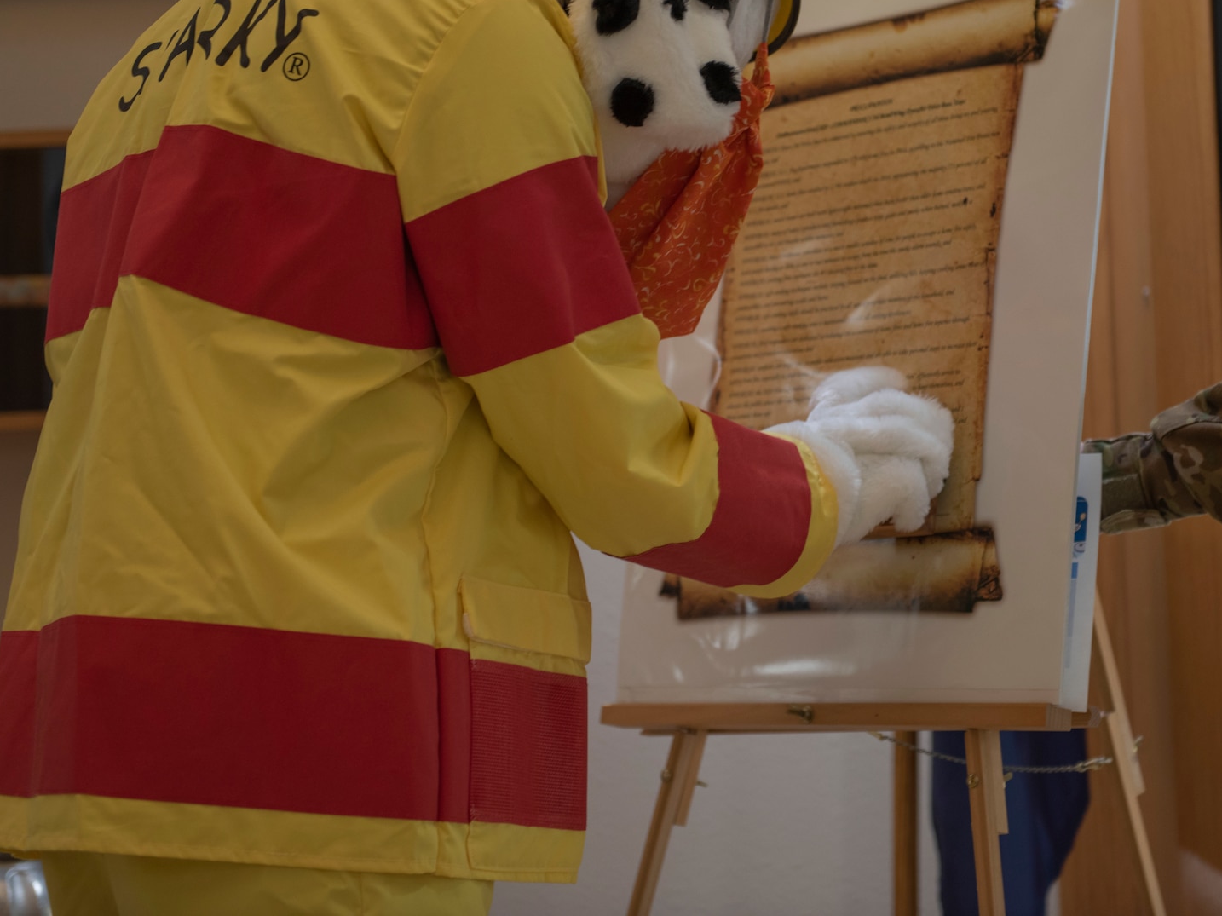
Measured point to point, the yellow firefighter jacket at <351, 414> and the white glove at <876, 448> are 0.60 m apart.
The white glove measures 0.14 m across.
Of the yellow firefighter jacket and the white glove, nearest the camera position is the yellow firefighter jacket.
